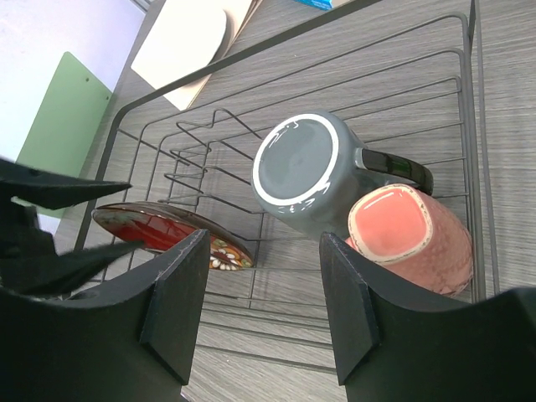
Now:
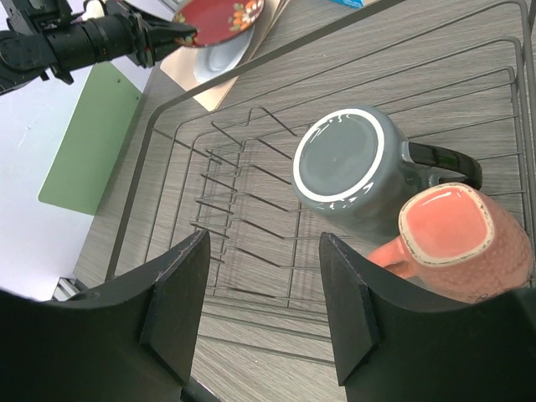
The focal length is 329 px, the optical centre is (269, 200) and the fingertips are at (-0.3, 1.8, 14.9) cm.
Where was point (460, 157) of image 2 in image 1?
[412, 165]
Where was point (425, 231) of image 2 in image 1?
[371, 231]
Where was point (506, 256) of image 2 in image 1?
[446, 253]
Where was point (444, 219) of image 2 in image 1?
[389, 219]
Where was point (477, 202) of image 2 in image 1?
[418, 202]
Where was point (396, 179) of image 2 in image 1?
[351, 184]
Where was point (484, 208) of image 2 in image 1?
[424, 207]
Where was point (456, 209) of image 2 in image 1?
[399, 209]
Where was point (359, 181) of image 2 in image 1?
[315, 185]
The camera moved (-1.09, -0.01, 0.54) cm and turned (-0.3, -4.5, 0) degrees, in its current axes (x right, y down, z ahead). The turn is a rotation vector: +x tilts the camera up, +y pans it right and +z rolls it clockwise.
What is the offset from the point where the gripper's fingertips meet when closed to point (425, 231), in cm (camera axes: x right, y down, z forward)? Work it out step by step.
In image 1: (371, 231)
Lens distortion: small
Without the rotation = (371, 231) rotated by (0.3, 4.5, 0) degrees = (400, 230)
Shift in x = 400 - 425 = -25 px
Pixels from centre = 400 - 269 = 131 px
Depth = (focal length * move right - pixels from centre * move ahead) / shift = (329 * (-1.09) - 131 * 0.54) / (-25) = (-358.61 - 70.74) / (-25) = -429.35 / (-25) = 17.2 cm
Right of the camera = (x - centre x) * depth / focal length = (425 - 269) * 17.2 / 329 = 8.2 cm
Down from the camera = (y - centre y) * depth / focal length = (231 - 200) * 17.2 / 329 = 1.6 cm
Offset = (right, down, depth) - fingertips = (8.2, 1.6, 17.2) - (-0.3, 1.8, 14.9) = (8.5, -0.2, 2.3) cm
Would the fingertips close on that exact spot? no
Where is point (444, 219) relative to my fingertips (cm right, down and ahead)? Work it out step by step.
In image 1: (389, 219)
Lens distortion: small
Without the rotation = (389, 219) rotated by (0.3, 4.5, 0) degrees = (419, 218)
Shift in x = 419 - 444 = -25 px
Pixels from centre = 419 - 269 = 150 px
Depth = (focal length * move right - pixels from centre * move ahead) / shift = (329 * (-1.09) - 150 * 0.54) / (-25) = (-358.61 - 81) / (-25) = -439.61 / (-25) = 17.6 cm
Right of the camera = (x - centre x) * depth / focal length = (444 - 269) * 17.6 / 329 = 9.4 cm
Down from the camera = (y - centre y) * depth / focal length = (219 - 200) * 17.6 / 329 = 1.0 cm
Offset = (right, down, depth) - fingertips = (9.4, 1.0, 17.6) - (-0.3, 1.8, 14.9) = (9.7, -0.8, 2.7) cm
Would the fingertips close on that exact spot? no
